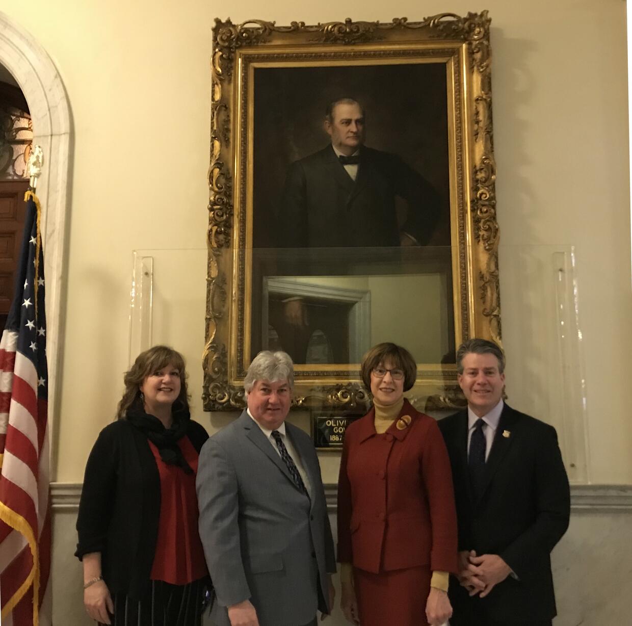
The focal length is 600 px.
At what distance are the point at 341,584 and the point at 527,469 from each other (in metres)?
0.92

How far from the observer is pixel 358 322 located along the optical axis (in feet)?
10.9

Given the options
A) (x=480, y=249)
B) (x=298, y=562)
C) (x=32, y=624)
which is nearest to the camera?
(x=298, y=562)

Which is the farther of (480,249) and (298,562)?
(480,249)

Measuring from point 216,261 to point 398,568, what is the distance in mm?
1931

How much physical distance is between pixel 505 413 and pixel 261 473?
1066 mm

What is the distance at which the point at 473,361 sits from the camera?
2.54 metres

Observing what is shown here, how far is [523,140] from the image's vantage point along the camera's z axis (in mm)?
3600

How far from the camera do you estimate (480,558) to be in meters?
2.37

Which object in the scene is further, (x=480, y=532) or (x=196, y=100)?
(x=196, y=100)

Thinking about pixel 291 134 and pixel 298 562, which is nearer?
pixel 298 562

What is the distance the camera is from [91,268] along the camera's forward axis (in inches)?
141

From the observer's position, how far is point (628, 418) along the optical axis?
3.33 m

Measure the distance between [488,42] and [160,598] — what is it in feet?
11.3

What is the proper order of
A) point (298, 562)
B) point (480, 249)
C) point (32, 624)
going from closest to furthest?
point (298, 562) → point (32, 624) → point (480, 249)

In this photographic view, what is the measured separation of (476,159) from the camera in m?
3.52

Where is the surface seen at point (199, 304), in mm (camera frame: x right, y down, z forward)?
(-680, -49, 3482)

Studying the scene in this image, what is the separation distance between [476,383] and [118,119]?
271 centimetres

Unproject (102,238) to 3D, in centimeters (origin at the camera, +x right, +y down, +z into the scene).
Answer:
(-129, -45, 362)

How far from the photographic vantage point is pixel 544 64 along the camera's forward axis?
3.65m

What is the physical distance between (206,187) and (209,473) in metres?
1.95

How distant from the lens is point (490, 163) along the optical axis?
3.48m

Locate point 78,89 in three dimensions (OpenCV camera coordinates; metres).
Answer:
(-1.49, -1.40, 3.76)
